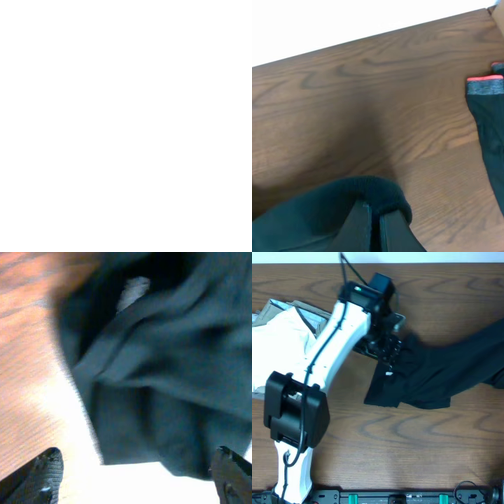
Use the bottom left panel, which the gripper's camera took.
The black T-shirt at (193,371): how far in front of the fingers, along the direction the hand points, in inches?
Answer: Close to 5.1in.
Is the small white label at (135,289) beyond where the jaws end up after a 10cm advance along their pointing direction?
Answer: Yes
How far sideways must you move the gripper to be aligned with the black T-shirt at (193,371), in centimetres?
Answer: That's 5.3cm to the right.
